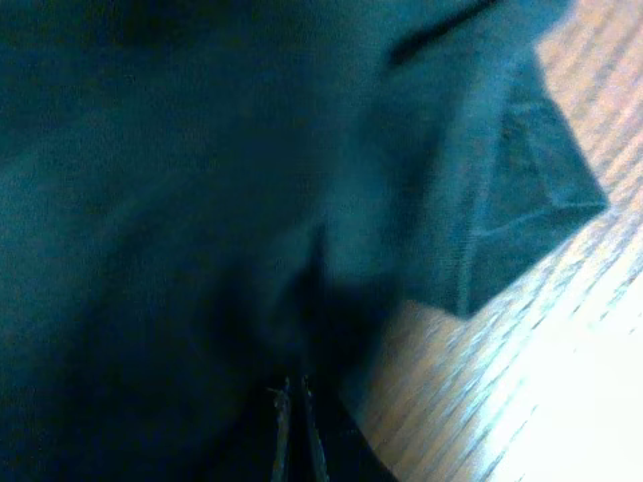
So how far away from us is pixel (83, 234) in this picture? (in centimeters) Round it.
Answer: approximately 11 centimeters
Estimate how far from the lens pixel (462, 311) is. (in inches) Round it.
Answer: approximately 4 inches
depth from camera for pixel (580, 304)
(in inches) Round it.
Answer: approximately 4 inches
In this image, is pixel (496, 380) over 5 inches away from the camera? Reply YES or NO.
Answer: NO
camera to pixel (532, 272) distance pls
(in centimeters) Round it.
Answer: approximately 10 centimeters
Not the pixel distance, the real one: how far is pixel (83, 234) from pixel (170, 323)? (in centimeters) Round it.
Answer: approximately 3 centimeters
